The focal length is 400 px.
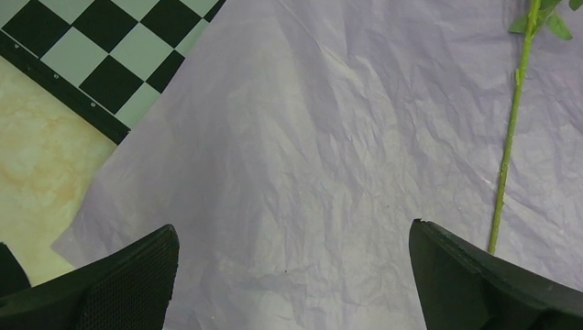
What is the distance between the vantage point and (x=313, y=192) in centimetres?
32.2

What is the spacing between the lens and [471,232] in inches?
13.73

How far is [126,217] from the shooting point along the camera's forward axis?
0.976 ft

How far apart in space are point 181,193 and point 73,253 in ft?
0.314

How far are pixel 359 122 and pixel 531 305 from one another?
272 millimetres

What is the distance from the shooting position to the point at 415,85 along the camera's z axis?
356 millimetres

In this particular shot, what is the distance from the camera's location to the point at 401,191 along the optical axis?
13.48 inches

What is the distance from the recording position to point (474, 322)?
0.309 feet

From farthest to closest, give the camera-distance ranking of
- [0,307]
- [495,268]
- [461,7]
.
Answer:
[461,7] > [495,268] > [0,307]

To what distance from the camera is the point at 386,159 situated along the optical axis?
34.1 centimetres

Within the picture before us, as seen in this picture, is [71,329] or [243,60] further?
[243,60]

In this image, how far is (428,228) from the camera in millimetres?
133

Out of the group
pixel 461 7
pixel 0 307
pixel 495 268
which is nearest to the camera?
pixel 0 307

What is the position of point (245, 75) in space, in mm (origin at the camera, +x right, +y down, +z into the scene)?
(-35, -68, 307)

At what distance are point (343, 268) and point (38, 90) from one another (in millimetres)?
286

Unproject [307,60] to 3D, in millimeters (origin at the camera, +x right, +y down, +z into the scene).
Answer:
(13, -83, 322)

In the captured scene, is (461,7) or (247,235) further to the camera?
(461,7)

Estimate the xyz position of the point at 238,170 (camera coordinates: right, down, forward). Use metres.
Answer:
(-0.040, 0.005, 0.307)

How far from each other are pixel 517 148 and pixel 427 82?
106 mm

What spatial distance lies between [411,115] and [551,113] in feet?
0.477

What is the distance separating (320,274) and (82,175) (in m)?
0.205

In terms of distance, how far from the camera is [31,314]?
2.60 inches

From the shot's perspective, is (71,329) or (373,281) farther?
(373,281)
